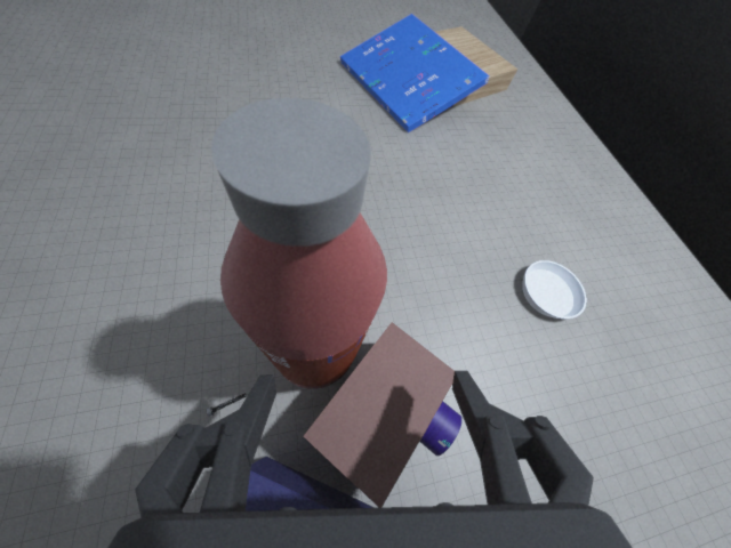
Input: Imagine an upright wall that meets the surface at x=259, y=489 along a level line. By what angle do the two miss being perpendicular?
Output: 0°
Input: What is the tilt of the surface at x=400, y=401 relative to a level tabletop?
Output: 0°
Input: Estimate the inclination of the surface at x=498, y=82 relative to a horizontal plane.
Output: 90°
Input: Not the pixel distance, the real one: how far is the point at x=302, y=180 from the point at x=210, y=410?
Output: 17.4 cm
